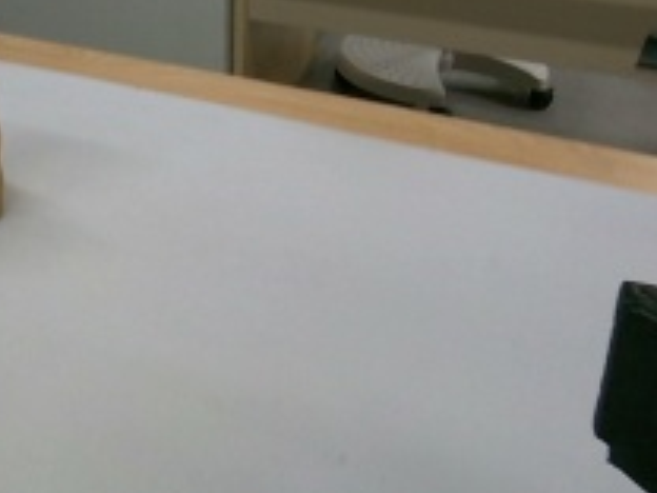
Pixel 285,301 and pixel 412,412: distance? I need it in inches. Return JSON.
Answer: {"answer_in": 2.9}
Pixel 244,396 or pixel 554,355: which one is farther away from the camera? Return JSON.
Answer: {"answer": "pixel 554,355"}
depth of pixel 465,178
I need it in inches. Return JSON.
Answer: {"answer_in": 15.5}
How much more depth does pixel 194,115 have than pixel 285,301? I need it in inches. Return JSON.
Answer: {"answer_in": 5.5}
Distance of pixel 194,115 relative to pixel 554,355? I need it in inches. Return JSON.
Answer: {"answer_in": 10.2}
